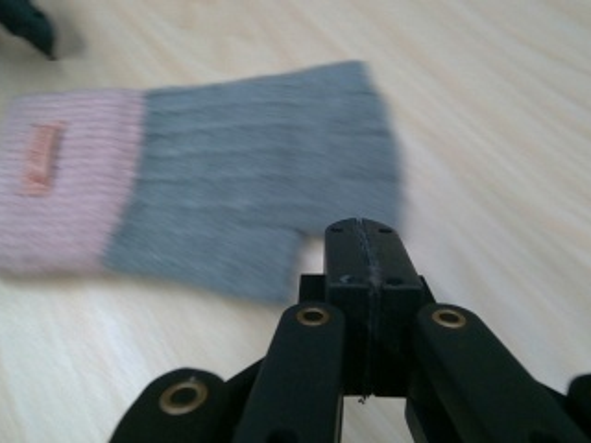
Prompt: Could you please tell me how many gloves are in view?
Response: There is one glove in view.

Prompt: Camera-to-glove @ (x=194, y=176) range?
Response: 0.162m from the camera.

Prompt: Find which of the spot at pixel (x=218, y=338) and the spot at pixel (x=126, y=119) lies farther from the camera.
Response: the spot at pixel (x=126, y=119)

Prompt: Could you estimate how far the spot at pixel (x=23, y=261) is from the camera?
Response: About 0.142m.

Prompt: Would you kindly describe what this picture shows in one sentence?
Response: A black robotic gripper is positioned over a light wood-grain surface, next to a grey knit fingerless glove with a pink cuff.

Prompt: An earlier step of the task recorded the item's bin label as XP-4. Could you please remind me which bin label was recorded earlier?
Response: The bin label recorded earlier was XP-4.

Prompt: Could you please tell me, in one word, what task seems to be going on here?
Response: Grasping

